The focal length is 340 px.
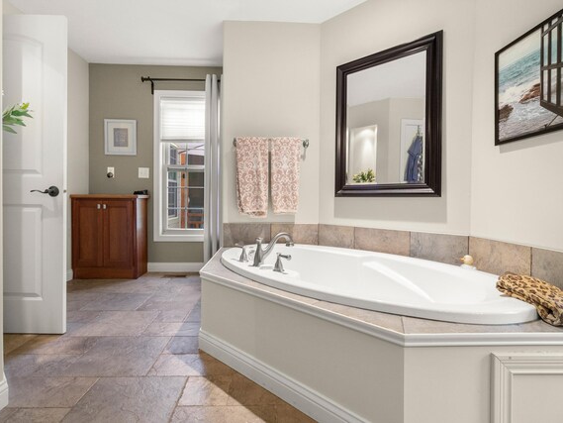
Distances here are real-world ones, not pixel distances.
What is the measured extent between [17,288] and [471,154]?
295 cm

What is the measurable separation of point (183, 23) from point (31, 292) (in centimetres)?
249

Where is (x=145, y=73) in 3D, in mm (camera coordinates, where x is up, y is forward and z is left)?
(1609, 3920, 1589)

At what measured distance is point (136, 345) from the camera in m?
2.06

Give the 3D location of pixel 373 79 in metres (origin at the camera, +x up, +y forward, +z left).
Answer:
(0.96, 2.50, -0.67)

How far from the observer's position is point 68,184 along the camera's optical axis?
11.4ft

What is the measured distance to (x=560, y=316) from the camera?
3.66 feet

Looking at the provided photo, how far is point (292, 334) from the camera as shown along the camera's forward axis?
148 cm

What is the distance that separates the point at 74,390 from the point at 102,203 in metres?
2.34

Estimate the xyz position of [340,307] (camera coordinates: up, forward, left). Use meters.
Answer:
(-0.38, 1.34, -0.23)

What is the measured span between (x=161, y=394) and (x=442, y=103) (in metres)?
2.26

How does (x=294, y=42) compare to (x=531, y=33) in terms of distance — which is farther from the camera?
(x=294, y=42)

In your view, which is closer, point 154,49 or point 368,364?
point 368,364

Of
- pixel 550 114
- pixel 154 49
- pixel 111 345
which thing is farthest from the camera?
pixel 154 49

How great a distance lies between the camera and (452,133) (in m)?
2.11

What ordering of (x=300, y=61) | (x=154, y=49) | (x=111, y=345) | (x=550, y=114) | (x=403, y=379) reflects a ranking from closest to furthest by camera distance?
(x=403, y=379) → (x=550, y=114) → (x=111, y=345) → (x=300, y=61) → (x=154, y=49)

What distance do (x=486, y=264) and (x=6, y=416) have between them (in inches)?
93.0

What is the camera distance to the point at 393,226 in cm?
240

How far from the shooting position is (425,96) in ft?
7.29

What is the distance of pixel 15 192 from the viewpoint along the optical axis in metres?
2.10

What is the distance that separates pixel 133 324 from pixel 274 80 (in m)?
2.18

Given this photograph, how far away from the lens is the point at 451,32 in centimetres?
211

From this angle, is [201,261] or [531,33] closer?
[531,33]
